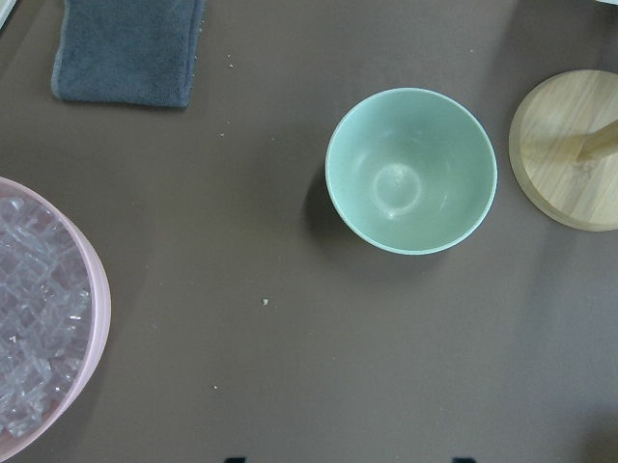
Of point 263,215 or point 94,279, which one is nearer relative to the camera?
point 94,279

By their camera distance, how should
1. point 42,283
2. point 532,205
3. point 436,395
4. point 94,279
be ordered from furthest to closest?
1. point 532,205
2. point 436,395
3. point 42,283
4. point 94,279

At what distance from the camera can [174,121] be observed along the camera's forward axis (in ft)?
1.346

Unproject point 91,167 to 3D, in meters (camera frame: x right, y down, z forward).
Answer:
(-0.198, -0.057, 0.404)

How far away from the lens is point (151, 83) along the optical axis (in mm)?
403

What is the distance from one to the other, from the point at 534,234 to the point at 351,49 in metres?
0.239

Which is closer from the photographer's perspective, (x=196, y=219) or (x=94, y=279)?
(x=94, y=279)

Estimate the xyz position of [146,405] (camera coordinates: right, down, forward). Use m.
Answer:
(-0.138, 0.148, 0.375)

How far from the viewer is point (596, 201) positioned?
0.393 m

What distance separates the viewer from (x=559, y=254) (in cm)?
39.7

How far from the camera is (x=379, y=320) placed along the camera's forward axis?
15.24 inches

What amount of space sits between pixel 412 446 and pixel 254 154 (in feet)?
0.939

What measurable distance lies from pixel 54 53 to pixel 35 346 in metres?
0.270

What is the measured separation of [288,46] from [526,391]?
1.230ft

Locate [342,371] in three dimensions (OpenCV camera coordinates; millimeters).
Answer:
(27, 121, 381)

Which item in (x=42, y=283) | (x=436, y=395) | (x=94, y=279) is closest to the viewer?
(x=94, y=279)

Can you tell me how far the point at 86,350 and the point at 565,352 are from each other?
0.379 m

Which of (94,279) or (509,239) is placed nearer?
(94,279)

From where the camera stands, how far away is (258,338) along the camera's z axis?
0.384 meters

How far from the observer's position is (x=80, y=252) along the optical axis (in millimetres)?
300

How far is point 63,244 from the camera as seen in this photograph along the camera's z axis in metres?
0.328

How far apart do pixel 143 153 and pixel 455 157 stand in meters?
0.275

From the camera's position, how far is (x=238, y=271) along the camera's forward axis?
1.285 feet
